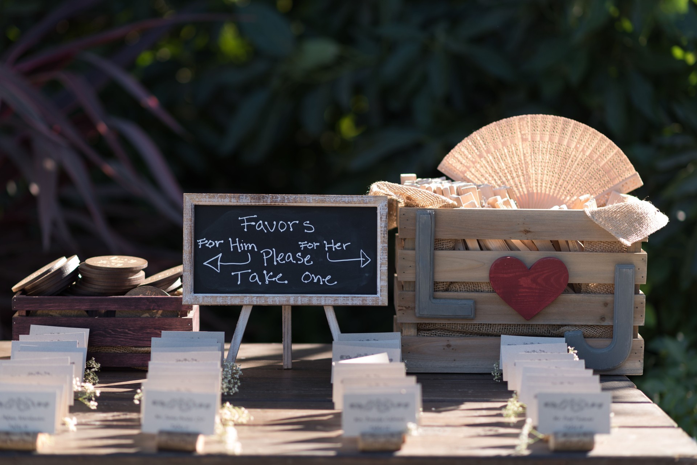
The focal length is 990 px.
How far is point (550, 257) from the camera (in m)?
1.42
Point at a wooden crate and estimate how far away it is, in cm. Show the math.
Position in the image: (490, 302)
Edges: (394, 291), (645, 274)
Apparent size = sqrt((645 - 394)**2 + (291 - 274)**2) = 252 px
Real size ~ 36.0 cm
Distance = focal length * real size / apparent size = 990 * 36.0 / 252 = 141.4 cm
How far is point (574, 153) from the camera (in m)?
1.52
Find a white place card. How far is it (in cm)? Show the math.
Position in the image: (369, 385)
Edges: (337, 392), (415, 378)
Apparent size = sqrt((415 - 337)**2 + (392 - 378)**2) = 79 px
Real size ~ 10.1 cm
Distance = focal length * real size / apparent size = 990 * 10.1 / 79 = 126.6 cm
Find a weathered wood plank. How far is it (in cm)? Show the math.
Position in the image: (505, 314)
Edges: (396, 307), (643, 309)
Apparent size = sqrt((643 - 396)**2 + (309 - 307)**2) = 247 px
Real size ~ 35.4 cm
Distance = focal length * real size / apparent size = 990 * 35.4 / 247 = 141.9 cm
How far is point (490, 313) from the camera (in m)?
1.43
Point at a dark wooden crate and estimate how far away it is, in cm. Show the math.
Position in the image: (106, 321)
Edges: (13, 315), (197, 327)
Apparent size = sqrt((197 - 13)**2 + (327 - 315)**2) = 184 px
Real size ~ 26.9 cm
Distance = focal length * real size / apparent size = 990 * 26.9 / 184 = 144.7 cm
